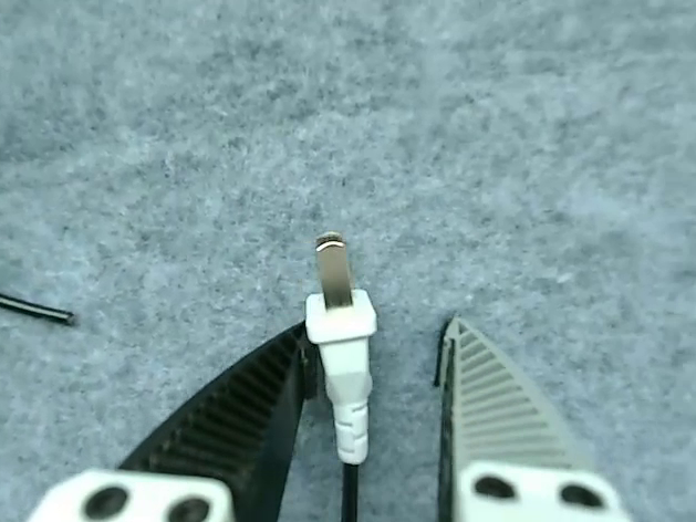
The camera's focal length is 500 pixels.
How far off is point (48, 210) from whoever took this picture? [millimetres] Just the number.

114

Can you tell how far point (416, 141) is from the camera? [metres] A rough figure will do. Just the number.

0.10

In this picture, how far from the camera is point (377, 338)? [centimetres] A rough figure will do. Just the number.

12

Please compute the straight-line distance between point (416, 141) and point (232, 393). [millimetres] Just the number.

63

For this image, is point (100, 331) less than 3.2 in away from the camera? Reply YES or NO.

NO

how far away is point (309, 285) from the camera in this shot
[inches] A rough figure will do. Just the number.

4

